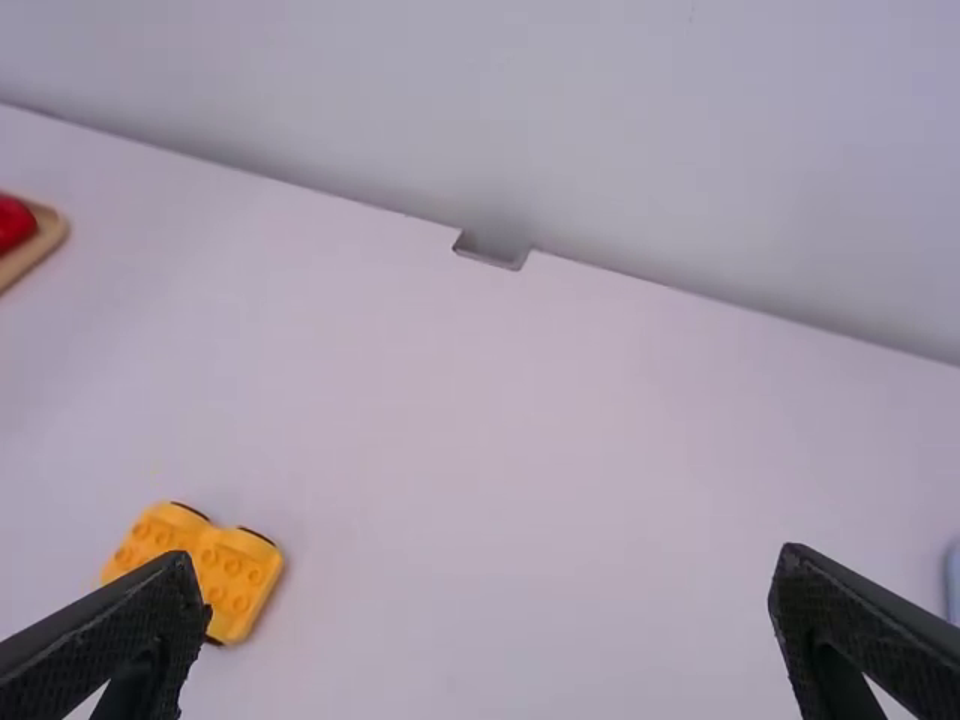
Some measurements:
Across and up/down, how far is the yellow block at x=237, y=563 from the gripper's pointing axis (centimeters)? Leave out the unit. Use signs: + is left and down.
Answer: +14.1, +17.4
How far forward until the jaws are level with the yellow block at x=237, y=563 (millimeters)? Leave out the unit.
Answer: 180
